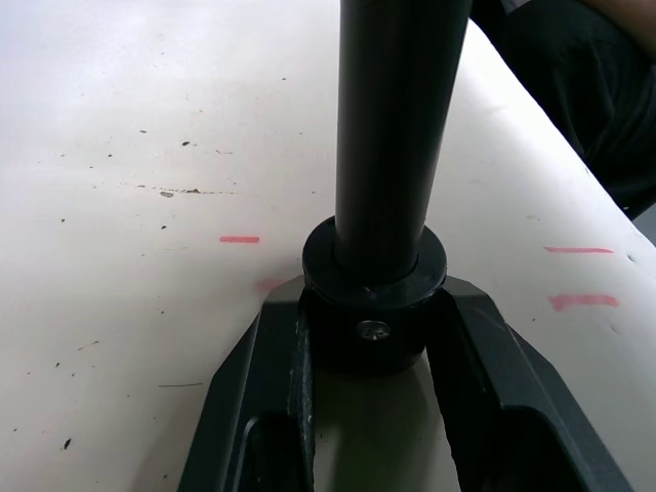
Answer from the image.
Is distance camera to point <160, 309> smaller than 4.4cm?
Nope
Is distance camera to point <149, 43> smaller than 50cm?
Yep
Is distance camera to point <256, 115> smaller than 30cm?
Yep
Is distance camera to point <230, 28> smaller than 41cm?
Yep
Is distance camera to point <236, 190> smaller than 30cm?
Yep
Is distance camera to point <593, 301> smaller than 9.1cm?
Nope
